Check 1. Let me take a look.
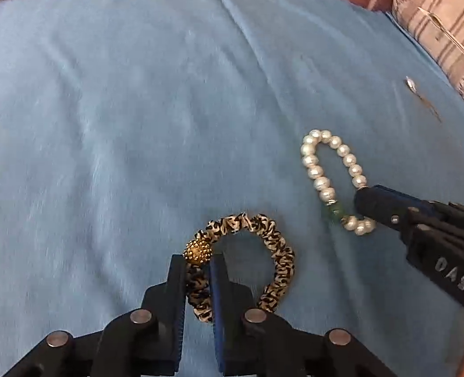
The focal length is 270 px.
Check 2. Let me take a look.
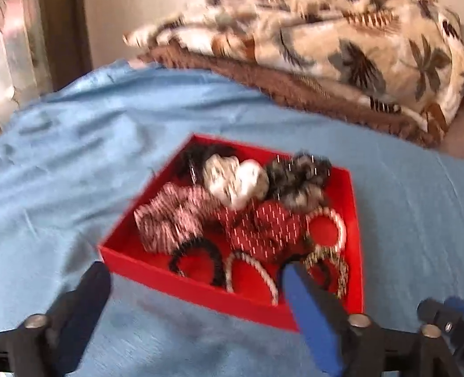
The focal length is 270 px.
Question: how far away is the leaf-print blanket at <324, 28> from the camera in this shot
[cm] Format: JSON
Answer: {"answer_cm": 53.6}

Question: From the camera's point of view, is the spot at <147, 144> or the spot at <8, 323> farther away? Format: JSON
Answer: {"answer": "spot at <147, 144>"}

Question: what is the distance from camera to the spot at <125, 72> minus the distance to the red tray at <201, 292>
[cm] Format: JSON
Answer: {"answer_cm": 44.4}

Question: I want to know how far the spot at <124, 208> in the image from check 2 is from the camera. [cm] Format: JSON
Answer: {"answer_cm": 30.0}

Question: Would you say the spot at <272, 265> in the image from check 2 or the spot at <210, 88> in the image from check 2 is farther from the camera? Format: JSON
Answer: {"answer": "spot at <210, 88> in the image from check 2"}

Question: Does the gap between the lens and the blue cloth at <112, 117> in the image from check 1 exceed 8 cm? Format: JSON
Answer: {"answer": true}

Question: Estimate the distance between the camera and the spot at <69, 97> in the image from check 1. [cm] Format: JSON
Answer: {"answer_cm": 15.2}

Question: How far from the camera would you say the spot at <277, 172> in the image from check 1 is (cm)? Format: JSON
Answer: {"answer_cm": 17.1}

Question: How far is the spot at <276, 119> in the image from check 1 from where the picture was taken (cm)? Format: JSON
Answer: {"answer_cm": 19.2}

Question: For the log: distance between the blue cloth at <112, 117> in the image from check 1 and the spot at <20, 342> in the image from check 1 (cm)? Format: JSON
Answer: {"answer_cm": 14.1}

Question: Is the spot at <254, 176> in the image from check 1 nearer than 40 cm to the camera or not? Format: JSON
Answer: {"answer": true}

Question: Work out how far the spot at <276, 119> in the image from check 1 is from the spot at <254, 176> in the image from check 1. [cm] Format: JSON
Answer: {"answer_cm": 5.4}

